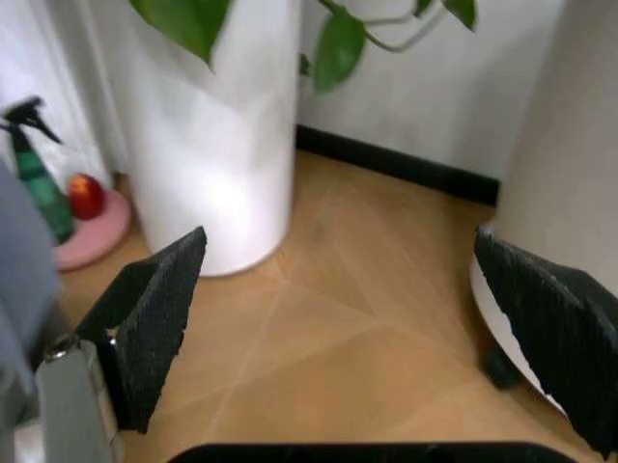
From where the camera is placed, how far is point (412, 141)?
89.4cm

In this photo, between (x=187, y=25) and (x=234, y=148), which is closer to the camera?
(x=187, y=25)

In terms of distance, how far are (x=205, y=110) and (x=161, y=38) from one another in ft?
0.301

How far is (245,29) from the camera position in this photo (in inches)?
17.42

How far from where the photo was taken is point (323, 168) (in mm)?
950

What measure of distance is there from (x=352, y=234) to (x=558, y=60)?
1.485 feet

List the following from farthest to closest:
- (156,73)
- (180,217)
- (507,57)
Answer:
(507,57)
(180,217)
(156,73)

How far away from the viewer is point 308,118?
99.9 cm

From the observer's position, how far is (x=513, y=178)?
0.504m

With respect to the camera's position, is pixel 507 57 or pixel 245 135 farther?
pixel 507 57

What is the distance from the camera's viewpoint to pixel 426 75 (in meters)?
0.810

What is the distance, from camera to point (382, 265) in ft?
2.296

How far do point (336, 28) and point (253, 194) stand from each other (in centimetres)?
28.7

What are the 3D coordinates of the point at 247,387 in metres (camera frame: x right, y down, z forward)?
(-0.094, 0.191, 0.507)

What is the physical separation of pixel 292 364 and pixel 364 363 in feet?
0.420

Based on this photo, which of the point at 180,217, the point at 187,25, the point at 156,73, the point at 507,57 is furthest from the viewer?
the point at 507,57

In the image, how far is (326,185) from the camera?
2.922 feet

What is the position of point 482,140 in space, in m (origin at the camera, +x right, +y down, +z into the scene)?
(0.473, -0.184, 0.816)

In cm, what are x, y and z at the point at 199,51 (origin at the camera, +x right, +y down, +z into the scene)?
(-12.4, -15.9, 36.0)

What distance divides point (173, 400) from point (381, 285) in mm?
427

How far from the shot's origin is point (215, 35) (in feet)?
1.164

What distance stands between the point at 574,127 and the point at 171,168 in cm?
58.5

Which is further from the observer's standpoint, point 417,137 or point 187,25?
point 417,137
